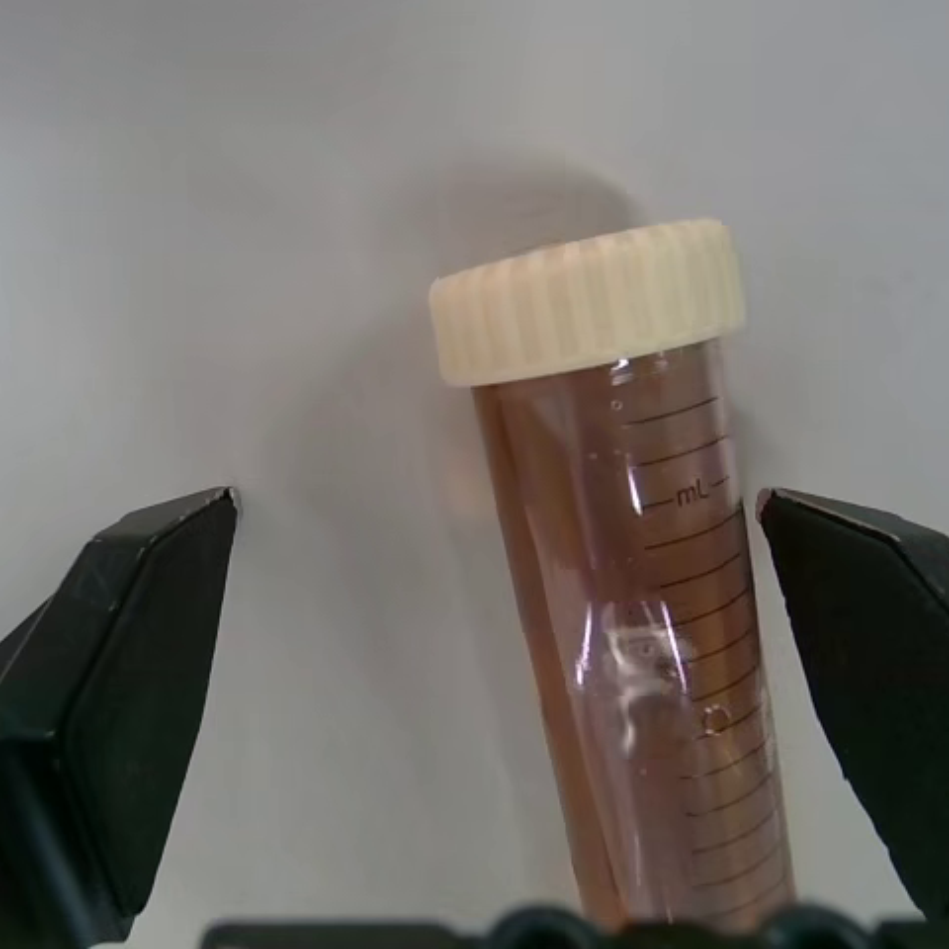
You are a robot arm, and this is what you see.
### To grasp the pale yellow cap, what opening width is needed (mm)? Format: JSON
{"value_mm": 13}

### The pale yellow cap — real length (mm)? Format: JSON
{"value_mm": 35}

### If I'm looking through this camera, how far away is the pale yellow cap (mm)? Format: JSON
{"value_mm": 82}

